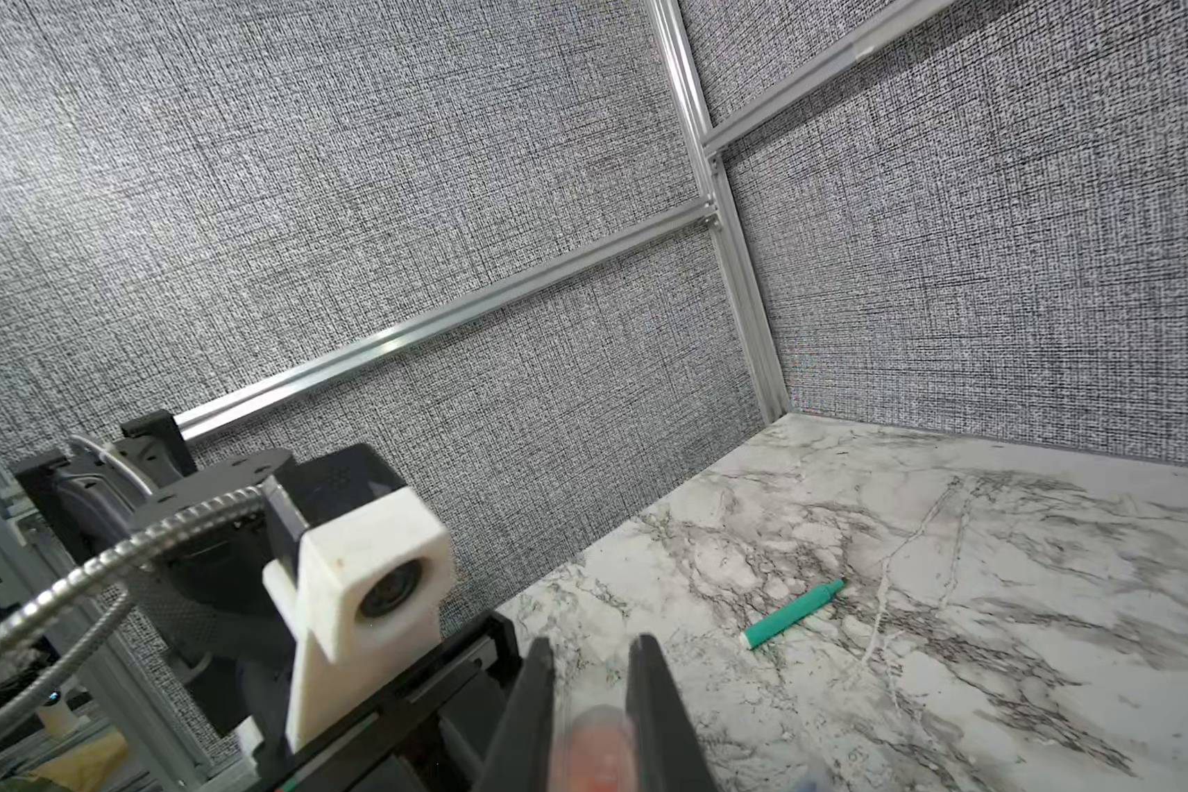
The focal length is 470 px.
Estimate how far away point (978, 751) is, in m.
0.302
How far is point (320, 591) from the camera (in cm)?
11.1
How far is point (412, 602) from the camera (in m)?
0.131
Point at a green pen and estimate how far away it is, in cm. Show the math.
Pixel: (813, 600)
Opposite edges: (743, 642), (843, 580)
Size in the image = √((843 − 743)² + (642 − 580)²) = 118 px
Physical size ≈ 11.6 cm
Distance from the camera = focal length × physical size / size in the image = 470 × 11.6 / 118 = 46.2 cm
